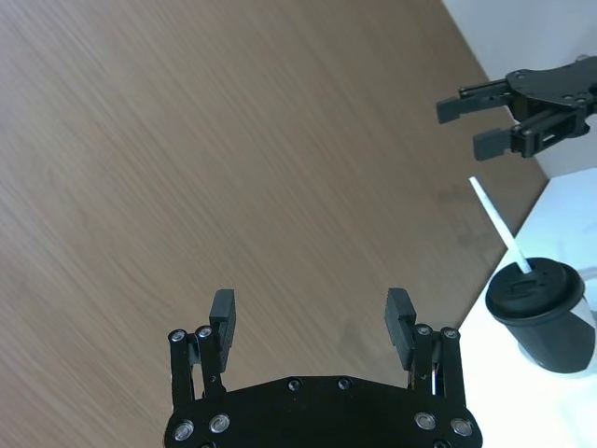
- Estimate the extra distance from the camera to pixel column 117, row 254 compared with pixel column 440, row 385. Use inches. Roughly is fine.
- Relative to the camera, pixel column 117, row 254 is deeper than pixel column 440, row 385 by 8 inches.
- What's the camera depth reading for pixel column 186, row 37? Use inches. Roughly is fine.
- The z-distance from the camera to pixel column 186, row 37 is 16 inches.
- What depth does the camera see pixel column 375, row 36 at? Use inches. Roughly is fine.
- The photo places pixel column 375, row 36 at a depth of 22 inches.
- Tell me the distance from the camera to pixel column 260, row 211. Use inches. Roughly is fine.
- The distance between the lens and pixel column 260, row 211 is 16 inches.
